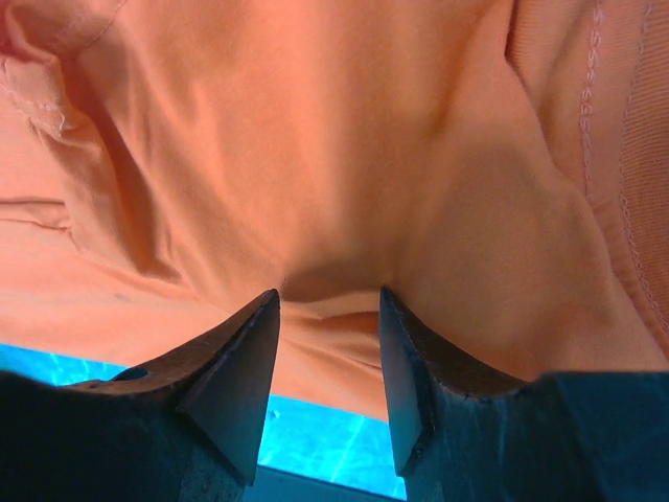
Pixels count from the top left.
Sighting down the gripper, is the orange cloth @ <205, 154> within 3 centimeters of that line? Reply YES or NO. NO
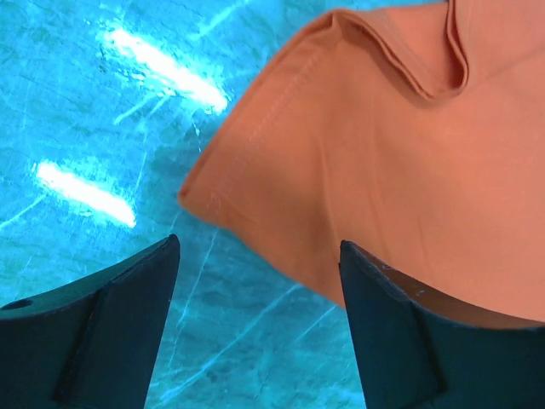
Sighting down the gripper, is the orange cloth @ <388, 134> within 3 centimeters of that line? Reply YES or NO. NO
